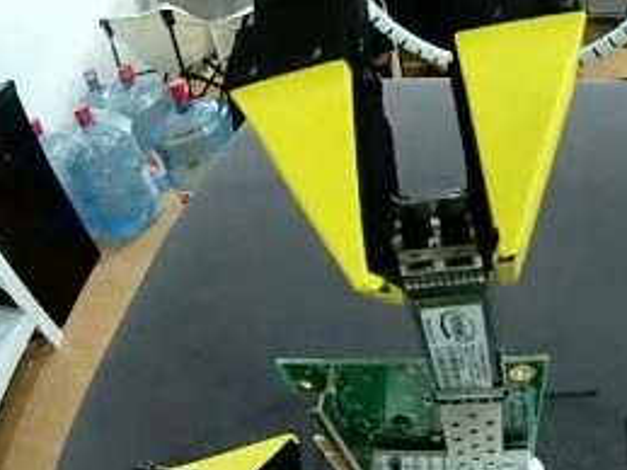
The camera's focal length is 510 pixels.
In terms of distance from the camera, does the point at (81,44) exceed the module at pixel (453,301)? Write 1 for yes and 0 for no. 1
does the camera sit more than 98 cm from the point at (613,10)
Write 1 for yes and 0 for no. 1
